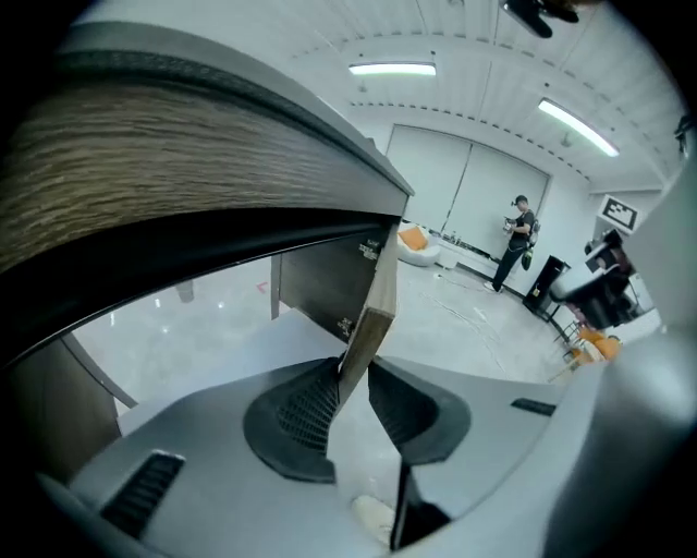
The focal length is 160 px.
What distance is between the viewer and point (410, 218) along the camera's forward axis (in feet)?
11.185

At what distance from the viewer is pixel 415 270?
7.152ft

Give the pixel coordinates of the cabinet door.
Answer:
(377, 312)

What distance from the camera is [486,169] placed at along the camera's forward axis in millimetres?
2385

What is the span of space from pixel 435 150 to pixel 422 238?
2053 millimetres

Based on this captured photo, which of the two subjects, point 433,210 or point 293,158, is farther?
point 433,210

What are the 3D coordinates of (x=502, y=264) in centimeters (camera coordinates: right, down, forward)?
(257.6, -20.3, 223.8)

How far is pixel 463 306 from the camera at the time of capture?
1.595 metres

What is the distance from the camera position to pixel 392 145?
3048 millimetres

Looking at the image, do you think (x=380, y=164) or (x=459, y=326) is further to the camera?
(x=459, y=326)

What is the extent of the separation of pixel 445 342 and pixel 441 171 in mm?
3375

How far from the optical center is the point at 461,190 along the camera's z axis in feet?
9.035

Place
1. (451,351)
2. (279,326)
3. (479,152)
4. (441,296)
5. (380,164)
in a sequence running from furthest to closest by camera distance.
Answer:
(479,152) → (441,296) → (451,351) → (279,326) → (380,164)

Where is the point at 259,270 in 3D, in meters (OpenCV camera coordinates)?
(-0.761, -0.044, 1.260)

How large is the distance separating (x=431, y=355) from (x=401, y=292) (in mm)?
712

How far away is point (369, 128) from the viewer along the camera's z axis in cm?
305.5

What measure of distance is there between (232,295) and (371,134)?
4212 millimetres

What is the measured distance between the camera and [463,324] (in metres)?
1.297
